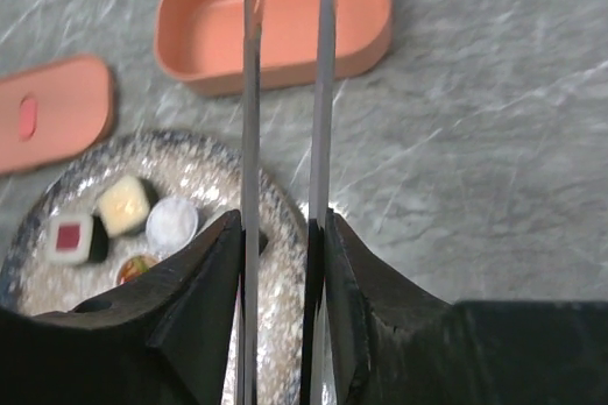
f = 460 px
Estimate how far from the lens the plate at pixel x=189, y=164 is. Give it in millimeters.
370 mm

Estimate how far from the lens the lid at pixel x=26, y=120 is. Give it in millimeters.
434 mm

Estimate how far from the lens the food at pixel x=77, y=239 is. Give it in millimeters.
355 mm

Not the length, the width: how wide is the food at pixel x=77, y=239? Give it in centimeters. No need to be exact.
5 cm

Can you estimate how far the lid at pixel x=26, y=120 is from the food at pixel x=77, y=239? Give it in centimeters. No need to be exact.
16 cm

